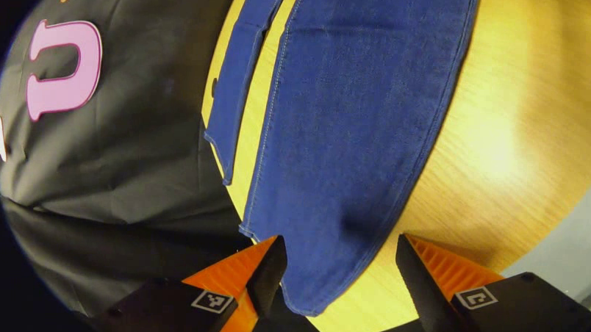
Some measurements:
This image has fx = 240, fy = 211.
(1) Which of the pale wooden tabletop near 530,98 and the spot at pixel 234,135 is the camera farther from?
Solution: It's the spot at pixel 234,135.
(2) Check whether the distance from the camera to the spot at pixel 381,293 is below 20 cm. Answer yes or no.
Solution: Yes
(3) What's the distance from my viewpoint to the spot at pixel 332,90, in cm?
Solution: 16.7 cm, roughly.
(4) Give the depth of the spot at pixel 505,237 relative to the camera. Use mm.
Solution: 75 mm from the camera.
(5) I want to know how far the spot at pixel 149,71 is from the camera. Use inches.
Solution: 19.2 in or so.
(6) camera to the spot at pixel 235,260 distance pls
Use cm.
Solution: Depth: 11.7 cm.
